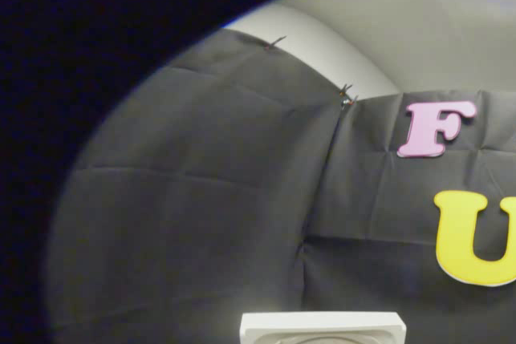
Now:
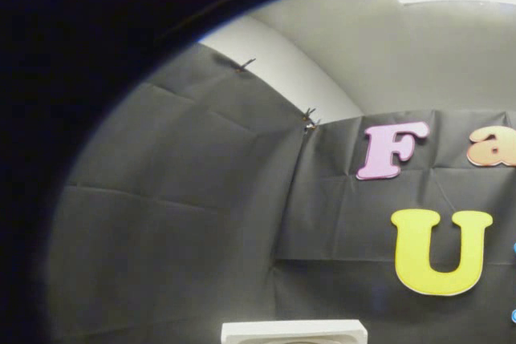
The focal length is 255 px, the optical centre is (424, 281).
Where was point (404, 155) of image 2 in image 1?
[449, 134]
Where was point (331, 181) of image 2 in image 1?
[369, 157]
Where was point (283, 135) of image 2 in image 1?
[318, 110]
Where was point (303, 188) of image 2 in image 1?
[340, 163]
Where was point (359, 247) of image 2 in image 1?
[397, 227]
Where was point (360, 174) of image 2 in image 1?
[401, 151]
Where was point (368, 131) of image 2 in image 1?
[410, 107]
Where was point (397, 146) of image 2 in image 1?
[442, 124]
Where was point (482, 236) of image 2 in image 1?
out of view
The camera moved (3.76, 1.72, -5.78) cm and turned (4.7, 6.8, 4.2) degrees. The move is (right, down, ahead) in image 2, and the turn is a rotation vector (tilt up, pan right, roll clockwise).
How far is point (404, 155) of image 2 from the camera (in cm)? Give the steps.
Same point in image 1: (449, 134)
Lens distortion: too large to triangulate
Depth ~ 94.8 cm
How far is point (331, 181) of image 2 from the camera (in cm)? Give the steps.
Same point in image 1: (369, 157)
Lens distortion: too large to triangulate
Depth ~ 97.9 cm
